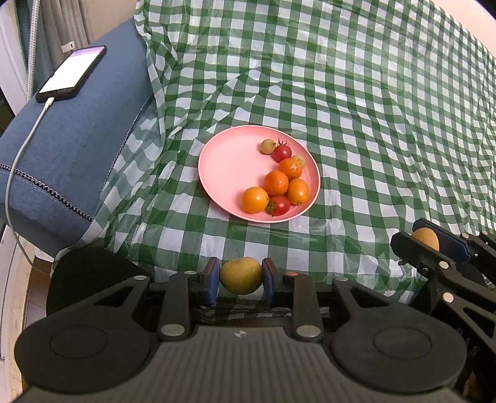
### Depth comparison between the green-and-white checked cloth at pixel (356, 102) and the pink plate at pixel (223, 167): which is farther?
the green-and-white checked cloth

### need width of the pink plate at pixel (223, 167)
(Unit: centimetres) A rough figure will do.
approx. 20 cm

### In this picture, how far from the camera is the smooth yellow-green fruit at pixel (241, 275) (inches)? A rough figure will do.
approx. 5 in

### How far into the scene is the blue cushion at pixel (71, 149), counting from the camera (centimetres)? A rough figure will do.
approx. 22 cm

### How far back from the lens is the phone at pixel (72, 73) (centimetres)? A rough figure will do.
approx. 24 cm

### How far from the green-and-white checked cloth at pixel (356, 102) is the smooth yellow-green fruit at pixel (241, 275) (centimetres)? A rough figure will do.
approx. 61 cm

